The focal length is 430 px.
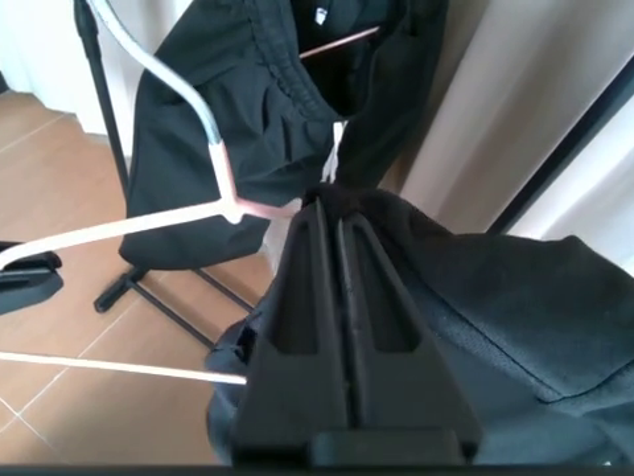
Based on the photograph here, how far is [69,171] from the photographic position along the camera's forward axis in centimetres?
142.6

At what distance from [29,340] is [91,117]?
0.766 metres

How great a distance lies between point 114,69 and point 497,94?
1012 millimetres

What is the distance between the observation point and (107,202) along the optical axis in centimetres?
139.9

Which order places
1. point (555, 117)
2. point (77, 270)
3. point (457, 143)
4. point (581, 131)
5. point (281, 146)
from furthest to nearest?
point (77, 270) → point (457, 143) → point (555, 117) → point (281, 146) → point (581, 131)

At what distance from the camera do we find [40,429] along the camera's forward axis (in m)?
1.022

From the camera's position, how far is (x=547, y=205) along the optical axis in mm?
788

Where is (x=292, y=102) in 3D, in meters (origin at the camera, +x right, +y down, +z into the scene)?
(-0.027, -0.141, 0.446)

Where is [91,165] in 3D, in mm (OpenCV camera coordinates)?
(-791, -252, 1461)

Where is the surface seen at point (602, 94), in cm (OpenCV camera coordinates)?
(23.1, -11.6, 35.7)

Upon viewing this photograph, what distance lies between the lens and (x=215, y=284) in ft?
4.301

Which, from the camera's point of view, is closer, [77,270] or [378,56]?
[378,56]

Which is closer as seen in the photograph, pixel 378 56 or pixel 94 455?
pixel 378 56

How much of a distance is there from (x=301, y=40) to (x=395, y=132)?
240 millimetres

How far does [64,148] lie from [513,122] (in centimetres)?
143.5

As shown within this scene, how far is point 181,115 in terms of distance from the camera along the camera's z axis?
398mm

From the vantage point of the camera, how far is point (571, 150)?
394 mm

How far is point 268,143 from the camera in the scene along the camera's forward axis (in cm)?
47.5

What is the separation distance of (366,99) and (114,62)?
0.970m

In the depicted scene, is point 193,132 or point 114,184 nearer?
point 193,132

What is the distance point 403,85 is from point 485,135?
26.1 centimetres

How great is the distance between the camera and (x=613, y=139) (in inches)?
26.05

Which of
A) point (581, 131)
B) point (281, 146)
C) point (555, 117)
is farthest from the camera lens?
point (555, 117)
